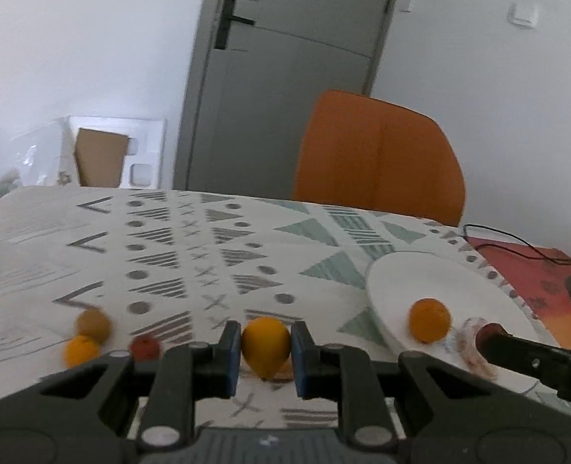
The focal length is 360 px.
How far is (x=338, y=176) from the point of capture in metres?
0.767

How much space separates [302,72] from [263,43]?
0.236m

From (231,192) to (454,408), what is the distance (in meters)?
1.783

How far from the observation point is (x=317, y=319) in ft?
1.041

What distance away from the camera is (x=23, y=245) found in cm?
29.7

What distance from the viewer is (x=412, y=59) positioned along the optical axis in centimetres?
142.4

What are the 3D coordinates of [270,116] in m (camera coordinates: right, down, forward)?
(-0.070, -0.548, 1.668)

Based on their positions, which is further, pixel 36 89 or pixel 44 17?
pixel 36 89

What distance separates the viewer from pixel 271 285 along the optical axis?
340 mm

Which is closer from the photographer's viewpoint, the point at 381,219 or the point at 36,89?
the point at 381,219

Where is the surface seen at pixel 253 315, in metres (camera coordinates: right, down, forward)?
(-0.027, 0.070, 0.302)

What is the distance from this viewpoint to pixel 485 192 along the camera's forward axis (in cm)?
107.8

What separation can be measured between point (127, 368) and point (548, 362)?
0.190 m

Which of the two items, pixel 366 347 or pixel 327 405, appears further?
pixel 366 347

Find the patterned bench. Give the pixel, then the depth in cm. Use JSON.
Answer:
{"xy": [184, 255], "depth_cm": 35.2}

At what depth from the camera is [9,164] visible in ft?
4.330

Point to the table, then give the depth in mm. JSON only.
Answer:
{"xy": [28, 260], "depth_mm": 281}

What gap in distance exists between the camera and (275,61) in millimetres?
1540

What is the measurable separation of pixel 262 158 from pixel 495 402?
1.755 m

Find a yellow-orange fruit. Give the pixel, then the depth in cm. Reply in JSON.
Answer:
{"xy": [265, 345], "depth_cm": 13.2}
